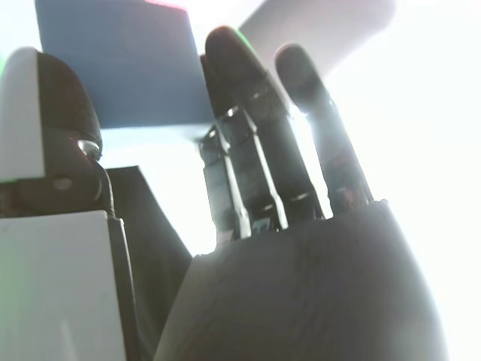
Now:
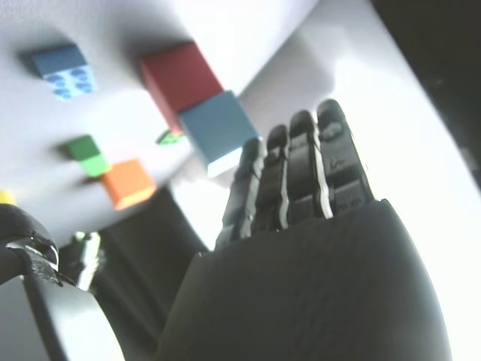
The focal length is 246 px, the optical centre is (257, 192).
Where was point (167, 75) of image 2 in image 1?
out of view
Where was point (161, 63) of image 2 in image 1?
out of view
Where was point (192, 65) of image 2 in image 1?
out of view
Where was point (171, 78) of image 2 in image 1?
out of view
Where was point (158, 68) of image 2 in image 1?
out of view
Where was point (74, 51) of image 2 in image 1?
out of view
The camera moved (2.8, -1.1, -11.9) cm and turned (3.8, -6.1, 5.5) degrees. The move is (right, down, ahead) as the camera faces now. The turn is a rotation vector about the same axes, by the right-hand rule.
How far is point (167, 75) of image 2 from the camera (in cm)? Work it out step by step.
Match in image 1: out of view, so can't triangulate
Estimated depth ≈ 23.3 cm
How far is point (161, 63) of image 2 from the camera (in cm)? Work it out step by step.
Match in image 1: out of view, so can't triangulate
Estimated depth ≈ 23.4 cm
